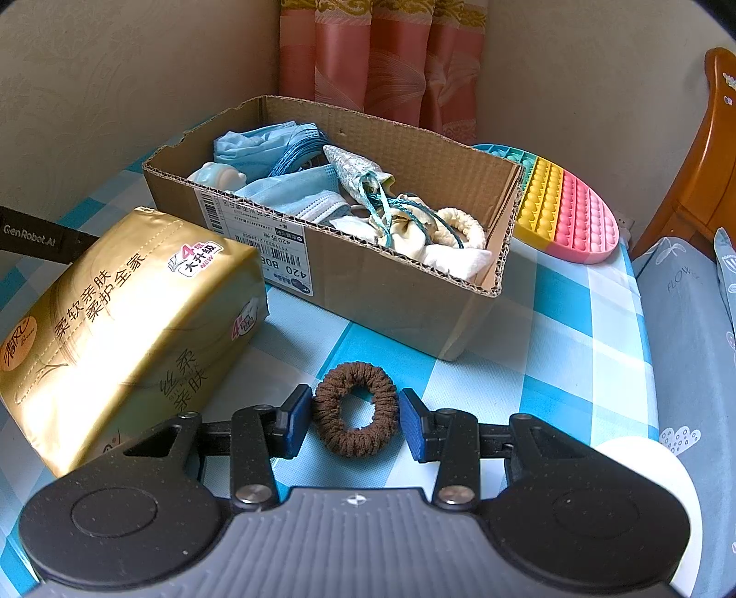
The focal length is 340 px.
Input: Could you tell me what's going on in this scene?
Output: A gripper is positioned around a brown scrunchie on a table with a blue and white checked cloth. Behind it is an open cardboard box holding blue and cream fabric items, with a gold package to the left and a colorful bumpy toy at the back. A patterned curtain hangs in the background.
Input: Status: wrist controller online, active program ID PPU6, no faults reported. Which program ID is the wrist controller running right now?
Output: PPU6
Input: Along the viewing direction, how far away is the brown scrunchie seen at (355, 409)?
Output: Its depth is about 6.3 inches.
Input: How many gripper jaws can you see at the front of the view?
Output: There are two gripper jaws.
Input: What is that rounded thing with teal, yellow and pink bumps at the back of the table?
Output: A pop-it fidget toy
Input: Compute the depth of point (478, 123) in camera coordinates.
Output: Roughly 33.5 inches from the viewpoint.
